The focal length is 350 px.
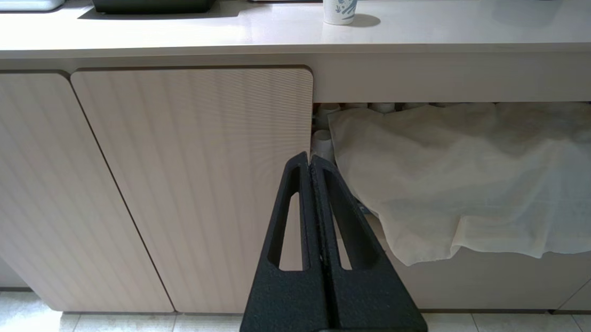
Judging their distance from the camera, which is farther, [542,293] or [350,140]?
[542,293]

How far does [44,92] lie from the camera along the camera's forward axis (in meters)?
0.578

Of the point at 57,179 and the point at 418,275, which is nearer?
the point at 57,179

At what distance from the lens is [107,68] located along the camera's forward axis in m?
0.562

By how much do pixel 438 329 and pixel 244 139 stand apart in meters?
0.906

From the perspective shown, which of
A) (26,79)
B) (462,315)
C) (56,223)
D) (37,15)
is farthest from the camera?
(462,315)

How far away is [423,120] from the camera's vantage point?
896 mm

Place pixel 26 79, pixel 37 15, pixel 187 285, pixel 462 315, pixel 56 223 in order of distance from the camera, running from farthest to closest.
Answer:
pixel 462 315 → pixel 187 285 → pixel 56 223 → pixel 37 15 → pixel 26 79

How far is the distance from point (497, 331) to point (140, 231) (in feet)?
3.642

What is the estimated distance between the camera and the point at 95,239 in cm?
83.5

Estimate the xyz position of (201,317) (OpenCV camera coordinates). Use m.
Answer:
(-0.309, 0.498, 1.098)

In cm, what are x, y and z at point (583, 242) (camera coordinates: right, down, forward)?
(71.3, 19.1, 88.1)

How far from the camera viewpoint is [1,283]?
1.161 metres

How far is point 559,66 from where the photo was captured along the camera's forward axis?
0.582 meters

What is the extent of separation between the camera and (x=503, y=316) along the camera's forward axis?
44.19 inches

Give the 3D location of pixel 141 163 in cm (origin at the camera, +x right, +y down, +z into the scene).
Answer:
(-31.1, -0.6, 68.1)

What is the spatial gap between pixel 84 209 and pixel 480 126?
0.955 m

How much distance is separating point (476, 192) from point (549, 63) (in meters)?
0.373

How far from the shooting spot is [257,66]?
0.562 metres

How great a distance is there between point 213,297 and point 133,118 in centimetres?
62.7

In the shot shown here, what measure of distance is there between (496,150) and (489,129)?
0.196ft

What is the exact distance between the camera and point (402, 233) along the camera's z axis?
2.844ft
